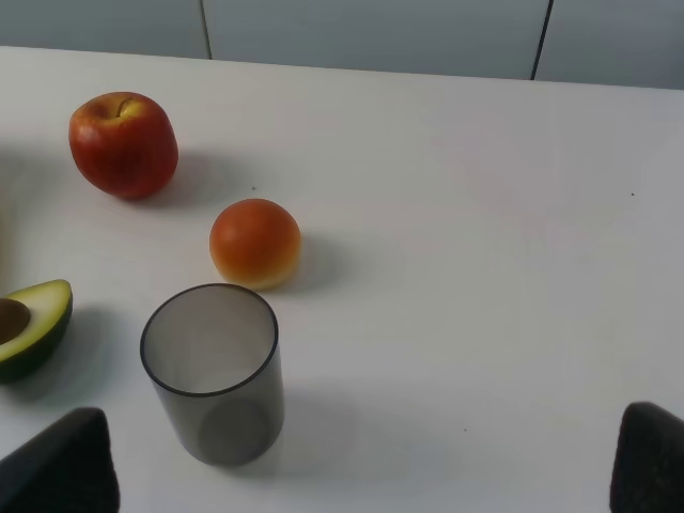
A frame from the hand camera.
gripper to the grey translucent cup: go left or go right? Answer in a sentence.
To line up with the grey translucent cup, the gripper must shift left.
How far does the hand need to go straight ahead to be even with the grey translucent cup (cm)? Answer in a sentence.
Depth-wise, along the approach, the grey translucent cup lies in front of the fingers by 24.2 cm.
